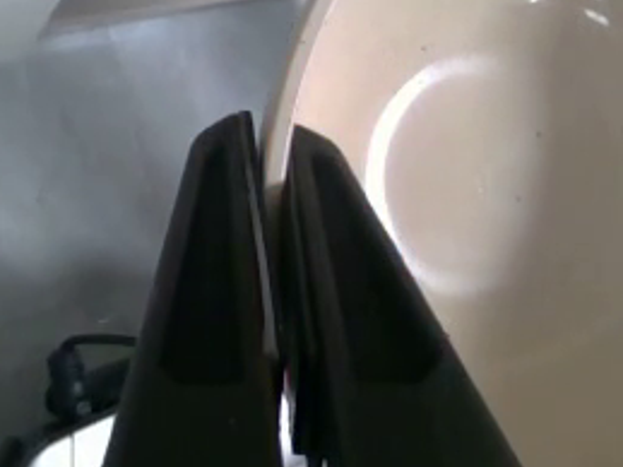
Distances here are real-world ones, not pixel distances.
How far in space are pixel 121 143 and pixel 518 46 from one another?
649 millimetres

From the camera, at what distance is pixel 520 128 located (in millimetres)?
177

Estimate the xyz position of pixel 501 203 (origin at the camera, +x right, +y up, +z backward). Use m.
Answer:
(0.041, 0.007, -0.179)

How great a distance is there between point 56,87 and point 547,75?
2.135ft

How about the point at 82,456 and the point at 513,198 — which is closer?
the point at 513,198

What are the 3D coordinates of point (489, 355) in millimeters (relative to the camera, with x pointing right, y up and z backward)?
(38, -26, -180)

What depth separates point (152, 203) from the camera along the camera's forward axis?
0.79m

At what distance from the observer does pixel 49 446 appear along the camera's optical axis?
1.570ft

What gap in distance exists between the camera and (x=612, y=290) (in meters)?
0.18

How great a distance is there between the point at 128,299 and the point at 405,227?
0.63 meters

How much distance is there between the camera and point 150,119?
79.2 centimetres

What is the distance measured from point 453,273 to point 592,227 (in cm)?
3.2

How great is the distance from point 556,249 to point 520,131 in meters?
0.03

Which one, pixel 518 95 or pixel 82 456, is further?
pixel 82 456

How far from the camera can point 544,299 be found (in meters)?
0.18

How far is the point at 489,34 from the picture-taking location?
16.9 cm

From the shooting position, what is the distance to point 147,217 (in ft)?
2.57

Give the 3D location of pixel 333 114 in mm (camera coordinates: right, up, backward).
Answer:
(4, 23, -150)

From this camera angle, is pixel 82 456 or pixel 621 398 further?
pixel 82 456

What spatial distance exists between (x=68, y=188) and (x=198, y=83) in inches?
7.34

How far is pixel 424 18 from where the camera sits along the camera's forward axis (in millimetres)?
158
